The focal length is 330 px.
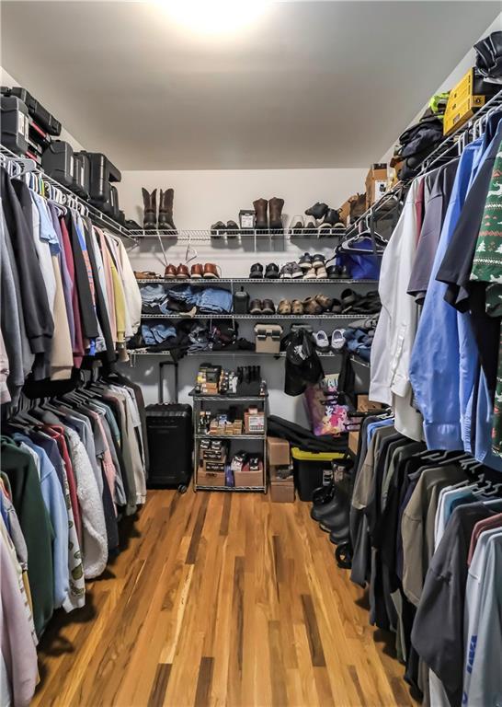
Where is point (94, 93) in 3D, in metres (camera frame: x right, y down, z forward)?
(-0.97, -1.61, 2.03)

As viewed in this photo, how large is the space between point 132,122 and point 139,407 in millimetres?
2023

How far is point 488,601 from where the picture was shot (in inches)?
31.4

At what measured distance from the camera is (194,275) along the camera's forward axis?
2.80 metres

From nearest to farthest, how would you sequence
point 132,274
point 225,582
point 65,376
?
point 65,376 → point 225,582 → point 132,274

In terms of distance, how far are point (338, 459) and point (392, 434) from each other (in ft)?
3.64

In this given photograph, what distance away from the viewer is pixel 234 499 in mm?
2594

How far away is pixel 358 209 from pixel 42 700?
3111 mm

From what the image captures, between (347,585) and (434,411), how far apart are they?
4.31 ft

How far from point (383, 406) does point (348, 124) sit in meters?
2.02

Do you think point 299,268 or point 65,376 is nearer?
point 65,376

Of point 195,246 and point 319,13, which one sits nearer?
point 319,13

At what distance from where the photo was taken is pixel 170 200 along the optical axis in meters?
2.86

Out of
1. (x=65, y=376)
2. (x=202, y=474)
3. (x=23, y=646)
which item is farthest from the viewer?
(x=202, y=474)

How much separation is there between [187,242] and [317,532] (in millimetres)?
2626

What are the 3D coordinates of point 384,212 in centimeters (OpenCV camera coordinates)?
(85, -89, 207)

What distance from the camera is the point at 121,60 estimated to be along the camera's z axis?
176 centimetres

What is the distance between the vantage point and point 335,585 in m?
1.72

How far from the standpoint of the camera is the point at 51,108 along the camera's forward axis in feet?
7.18

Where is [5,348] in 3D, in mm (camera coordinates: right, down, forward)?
(-829, -17, 1104)

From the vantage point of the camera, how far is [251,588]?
1.70 metres

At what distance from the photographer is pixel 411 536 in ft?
3.53

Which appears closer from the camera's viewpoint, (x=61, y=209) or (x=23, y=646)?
(x=23, y=646)
